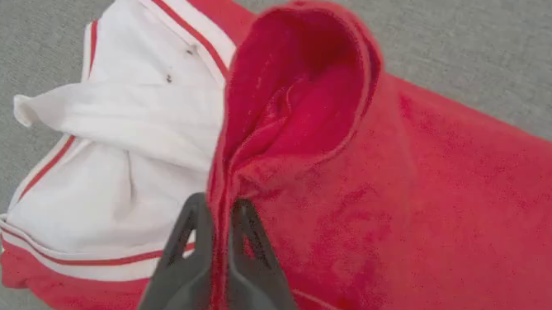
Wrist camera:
Measured in 3D, the distance from point 163,154 to point 155,15 is 8 cm.
Measured in 3D, the distance from point 30,209 to point 176,153 is 9 cm.
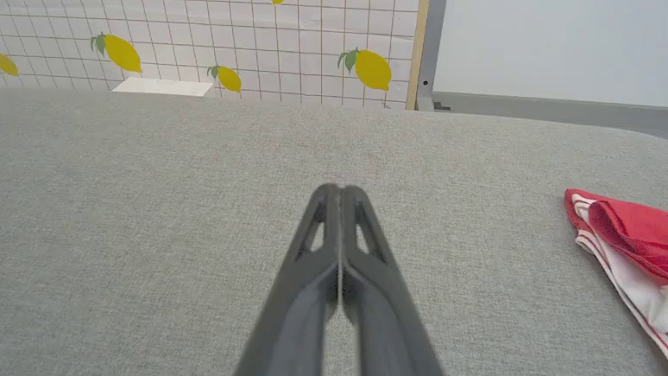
Measured in 3D, the distance from point 381,142 to point 303,51 is 58 cm.
Measured in 3D, the distance from point 591,104 to point 644,130 is 16 cm.
